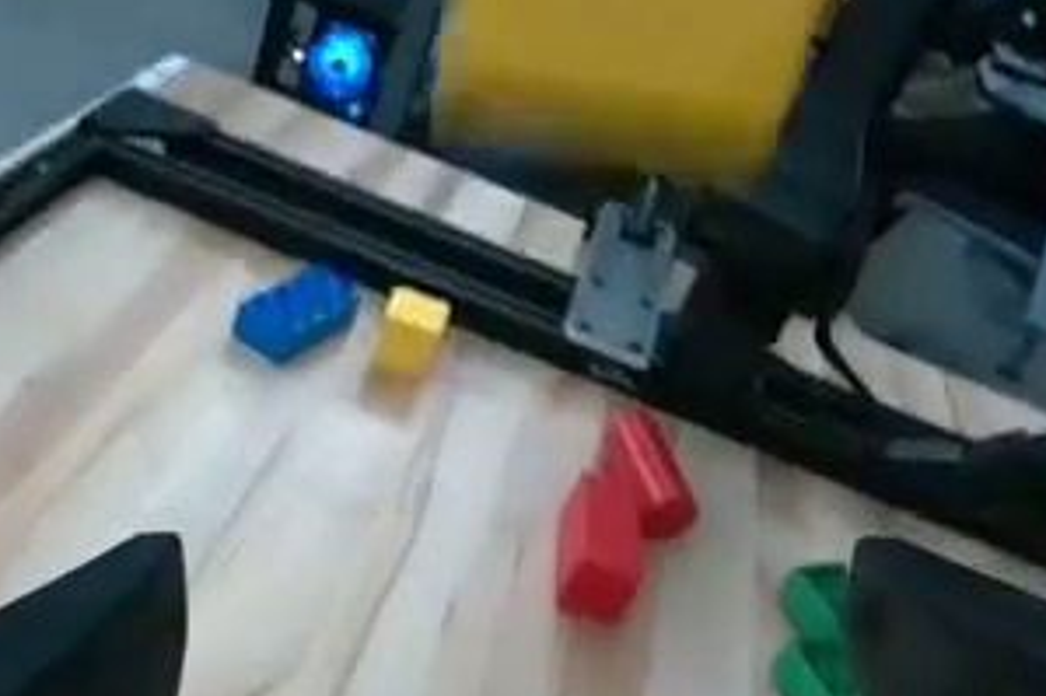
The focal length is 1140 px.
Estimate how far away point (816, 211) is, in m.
0.530
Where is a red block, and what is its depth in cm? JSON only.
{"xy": [634, 449], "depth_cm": 54.8}
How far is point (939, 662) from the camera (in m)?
0.092
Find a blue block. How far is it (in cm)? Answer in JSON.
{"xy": [299, 313], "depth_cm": 56.6}
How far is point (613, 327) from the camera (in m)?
0.645
